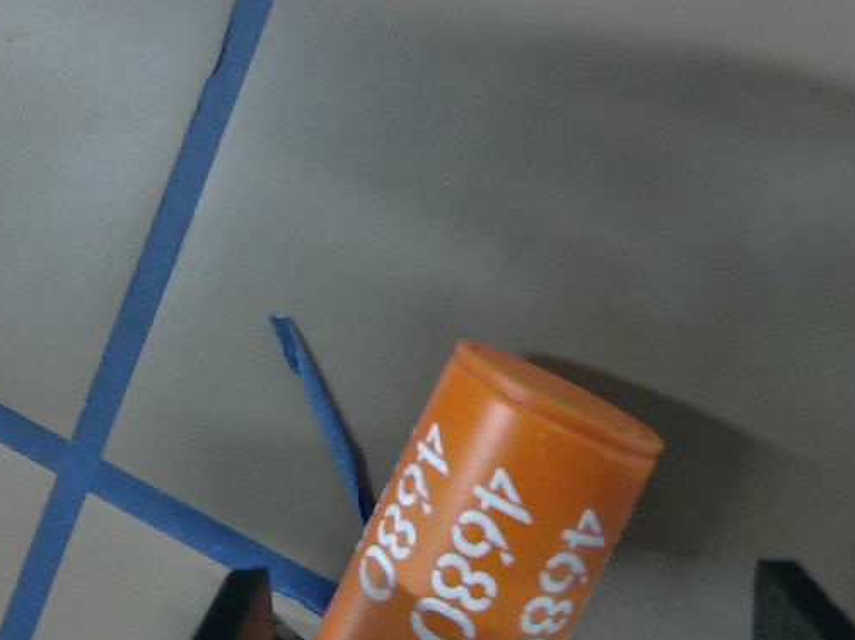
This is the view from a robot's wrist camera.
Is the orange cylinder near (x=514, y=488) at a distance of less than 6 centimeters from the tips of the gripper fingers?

Yes.

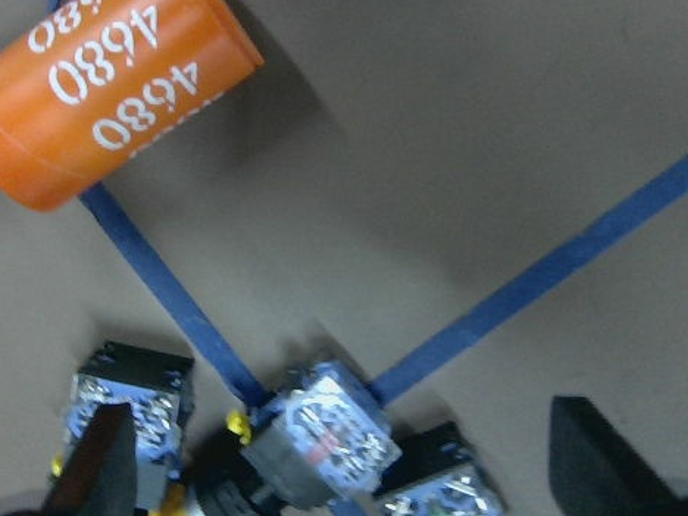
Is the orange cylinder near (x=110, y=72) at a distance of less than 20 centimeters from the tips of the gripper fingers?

Yes.

